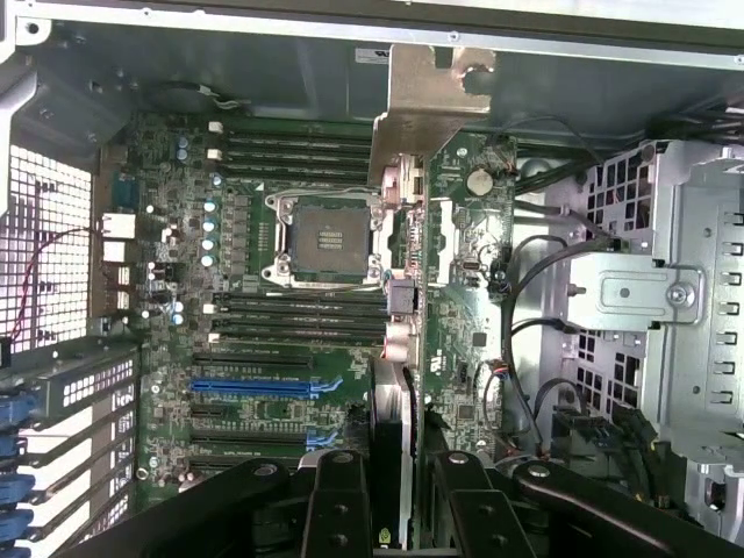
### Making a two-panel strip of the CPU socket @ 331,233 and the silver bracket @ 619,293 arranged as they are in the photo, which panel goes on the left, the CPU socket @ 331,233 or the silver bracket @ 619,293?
the CPU socket

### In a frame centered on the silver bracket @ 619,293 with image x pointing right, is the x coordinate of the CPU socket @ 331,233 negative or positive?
negative

